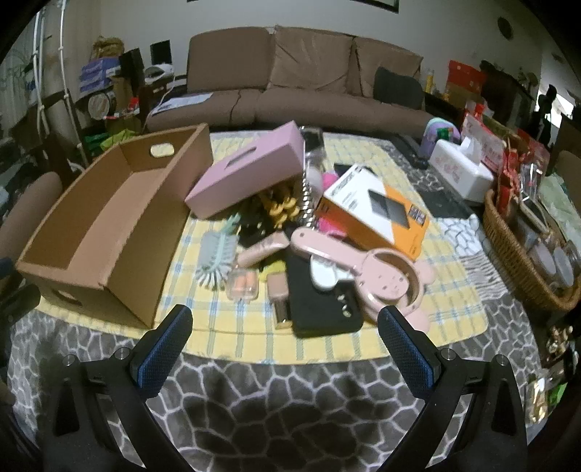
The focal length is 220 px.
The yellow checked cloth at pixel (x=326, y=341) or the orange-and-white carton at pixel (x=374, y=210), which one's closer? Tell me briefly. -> the yellow checked cloth
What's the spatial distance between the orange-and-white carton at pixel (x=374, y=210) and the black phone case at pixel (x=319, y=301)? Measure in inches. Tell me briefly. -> Straight line: 5.3 inches.
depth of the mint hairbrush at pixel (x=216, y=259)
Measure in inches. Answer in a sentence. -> I'd estimate 9.5 inches.
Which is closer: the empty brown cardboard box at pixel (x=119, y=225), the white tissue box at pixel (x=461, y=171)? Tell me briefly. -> Closer: the empty brown cardboard box
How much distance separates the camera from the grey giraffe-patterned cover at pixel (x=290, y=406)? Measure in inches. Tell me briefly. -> Approximately 6.4 inches.
